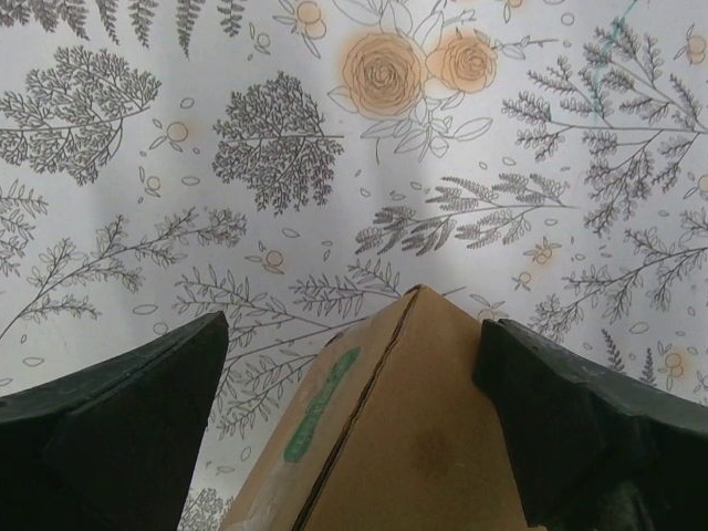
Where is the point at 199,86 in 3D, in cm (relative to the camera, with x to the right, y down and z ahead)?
(-7.0, -8.1, 21.8)

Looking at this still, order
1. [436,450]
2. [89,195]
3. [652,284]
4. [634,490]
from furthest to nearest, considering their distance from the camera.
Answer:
1. [652,284]
2. [89,195]
3. [436,450]
4. [634,490]

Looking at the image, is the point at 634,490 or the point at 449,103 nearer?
the point at 634,490

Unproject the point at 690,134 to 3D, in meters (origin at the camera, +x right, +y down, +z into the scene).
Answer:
(0.172, -0.067, 0.240)

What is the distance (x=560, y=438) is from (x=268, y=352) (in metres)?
0.156

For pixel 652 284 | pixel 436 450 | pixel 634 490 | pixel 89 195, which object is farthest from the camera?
pixel 652 284

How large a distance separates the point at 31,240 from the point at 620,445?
0.239 m

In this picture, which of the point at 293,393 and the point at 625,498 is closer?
the point at 625,498

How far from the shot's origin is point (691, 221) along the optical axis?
243mm

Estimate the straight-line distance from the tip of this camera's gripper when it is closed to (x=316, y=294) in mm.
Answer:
81

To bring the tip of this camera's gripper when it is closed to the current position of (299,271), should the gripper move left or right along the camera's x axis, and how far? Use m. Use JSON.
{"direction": "left", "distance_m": 0.026}

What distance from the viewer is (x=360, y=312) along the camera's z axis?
0.231 m

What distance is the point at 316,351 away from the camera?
23.1cm

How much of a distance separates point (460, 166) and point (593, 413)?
0.166 meters

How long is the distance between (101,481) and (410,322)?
8.2 centimetres

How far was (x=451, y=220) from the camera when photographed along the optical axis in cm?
23.2

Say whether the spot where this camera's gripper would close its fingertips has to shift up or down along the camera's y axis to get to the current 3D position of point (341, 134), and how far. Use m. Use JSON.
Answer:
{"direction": "up", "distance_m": 0.082}

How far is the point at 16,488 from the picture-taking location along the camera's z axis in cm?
6.1

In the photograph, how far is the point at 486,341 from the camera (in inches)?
5.72

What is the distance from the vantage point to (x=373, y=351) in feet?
0.442

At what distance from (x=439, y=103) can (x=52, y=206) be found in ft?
0.607

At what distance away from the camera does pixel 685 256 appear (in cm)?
24.4

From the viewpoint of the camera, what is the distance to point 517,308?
0.237 metres

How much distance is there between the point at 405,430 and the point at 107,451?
0.067m

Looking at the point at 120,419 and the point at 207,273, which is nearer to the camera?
the point at 120,419

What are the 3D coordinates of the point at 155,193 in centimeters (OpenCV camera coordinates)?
(-9.1, -3.3, 21.9)

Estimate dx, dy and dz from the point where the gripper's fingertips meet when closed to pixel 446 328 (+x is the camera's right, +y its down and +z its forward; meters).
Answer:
(0.027, -0.002, -0.011)
